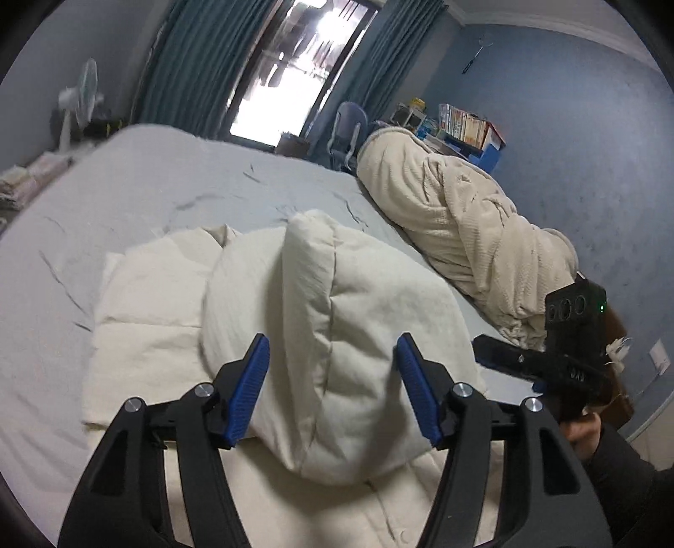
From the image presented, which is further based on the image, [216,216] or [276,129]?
[276,129]

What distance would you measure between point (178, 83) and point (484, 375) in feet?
8.701

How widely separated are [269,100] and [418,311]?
2.750 meters

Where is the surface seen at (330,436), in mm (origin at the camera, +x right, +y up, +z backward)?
(-3, -89, -125)

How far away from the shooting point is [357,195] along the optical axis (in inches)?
41.30

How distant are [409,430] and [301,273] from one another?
4.38 inches

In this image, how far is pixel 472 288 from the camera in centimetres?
79.4

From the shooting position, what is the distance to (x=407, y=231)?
3.110ft

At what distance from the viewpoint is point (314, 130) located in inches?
82.81

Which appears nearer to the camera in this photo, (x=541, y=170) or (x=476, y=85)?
(x=541, y=170)

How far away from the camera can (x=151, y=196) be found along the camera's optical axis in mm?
406

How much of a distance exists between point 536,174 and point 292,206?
1.553 meters

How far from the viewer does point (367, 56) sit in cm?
171.6

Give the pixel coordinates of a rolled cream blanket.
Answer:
[464, 228]

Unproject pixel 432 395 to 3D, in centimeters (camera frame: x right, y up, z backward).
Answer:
(3.3, -4.1, -7.8)

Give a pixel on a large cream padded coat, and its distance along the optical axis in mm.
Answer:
(329, 337), 138 mm

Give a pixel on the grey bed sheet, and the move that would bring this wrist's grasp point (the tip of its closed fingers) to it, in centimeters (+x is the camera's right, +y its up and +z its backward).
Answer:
(139, 198), offset (-38.0, 18.5, -25.1)

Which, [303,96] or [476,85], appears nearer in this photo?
[476,85]

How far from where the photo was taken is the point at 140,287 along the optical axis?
21.7 centimetres

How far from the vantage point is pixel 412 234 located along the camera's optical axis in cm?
93.0
